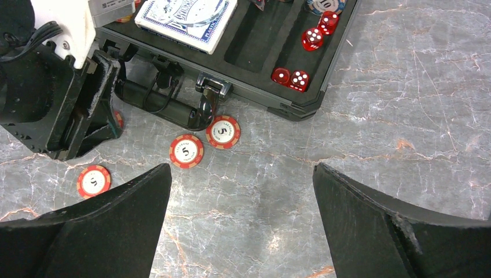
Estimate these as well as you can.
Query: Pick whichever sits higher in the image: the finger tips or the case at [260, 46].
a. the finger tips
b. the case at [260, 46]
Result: b
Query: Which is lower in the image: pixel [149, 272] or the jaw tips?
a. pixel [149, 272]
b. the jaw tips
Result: a
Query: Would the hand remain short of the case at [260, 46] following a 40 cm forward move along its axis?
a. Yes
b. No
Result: b
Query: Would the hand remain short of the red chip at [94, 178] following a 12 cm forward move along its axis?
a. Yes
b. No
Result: b
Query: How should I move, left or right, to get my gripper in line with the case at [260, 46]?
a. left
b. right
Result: b
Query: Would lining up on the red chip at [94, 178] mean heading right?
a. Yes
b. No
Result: b
